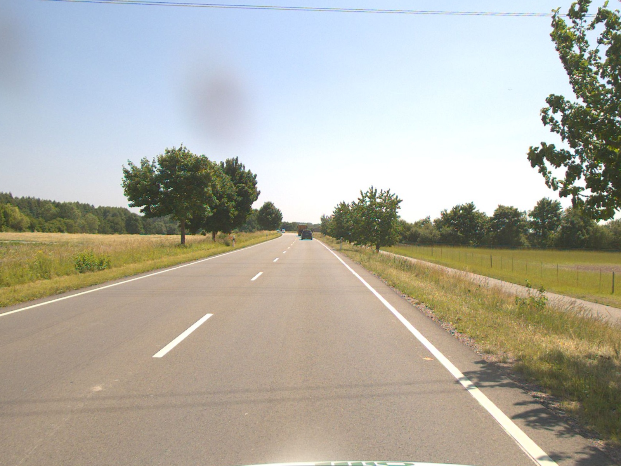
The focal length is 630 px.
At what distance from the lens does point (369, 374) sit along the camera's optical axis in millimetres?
6751

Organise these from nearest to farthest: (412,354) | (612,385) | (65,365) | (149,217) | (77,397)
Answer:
(77,397) → (612,385) → (65,365) → (412,354) → (149,217)

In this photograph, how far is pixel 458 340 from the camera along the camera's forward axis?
29.3ft

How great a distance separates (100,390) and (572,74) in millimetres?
6896

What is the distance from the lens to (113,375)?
6.78m

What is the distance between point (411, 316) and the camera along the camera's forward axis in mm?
11464

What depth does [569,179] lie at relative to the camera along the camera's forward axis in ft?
28.1

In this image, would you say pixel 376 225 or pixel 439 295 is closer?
pixel 439 295

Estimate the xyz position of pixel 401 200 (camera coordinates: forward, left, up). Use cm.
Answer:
(5200, -754, 261)

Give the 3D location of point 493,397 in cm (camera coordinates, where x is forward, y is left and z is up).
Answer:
(580, -171, -146)

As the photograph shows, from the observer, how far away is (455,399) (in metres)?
5.87

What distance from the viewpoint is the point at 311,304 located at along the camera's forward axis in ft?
43.3

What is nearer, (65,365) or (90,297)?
(65,365)

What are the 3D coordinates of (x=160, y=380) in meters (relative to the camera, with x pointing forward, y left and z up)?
(6.50, 1.54, -1.44)

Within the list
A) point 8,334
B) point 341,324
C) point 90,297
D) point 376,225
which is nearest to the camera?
point 8,334

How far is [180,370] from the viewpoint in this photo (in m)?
6.93

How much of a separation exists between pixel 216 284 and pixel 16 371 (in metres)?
11.0

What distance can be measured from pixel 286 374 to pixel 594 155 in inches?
222

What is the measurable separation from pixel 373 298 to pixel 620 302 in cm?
1357

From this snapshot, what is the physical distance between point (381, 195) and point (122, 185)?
819 inches

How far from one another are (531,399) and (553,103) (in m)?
4.05

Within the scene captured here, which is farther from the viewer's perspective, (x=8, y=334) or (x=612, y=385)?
(x=8, y=334)

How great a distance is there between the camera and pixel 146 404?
560 cm
